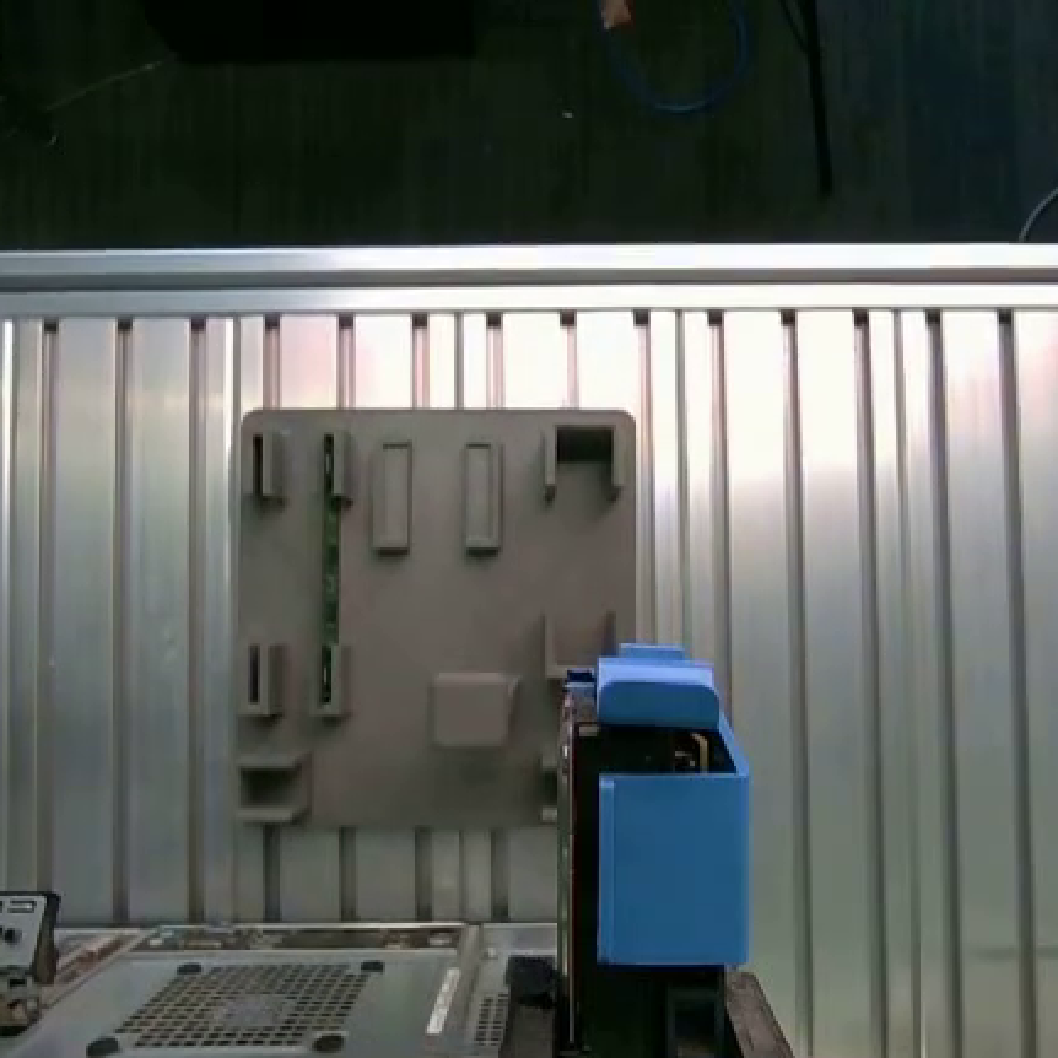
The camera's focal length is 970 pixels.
The width of the grey fixture plate is 21 centimetres.
The distance from the camera to the grey fixture plate is 50 centimetres.
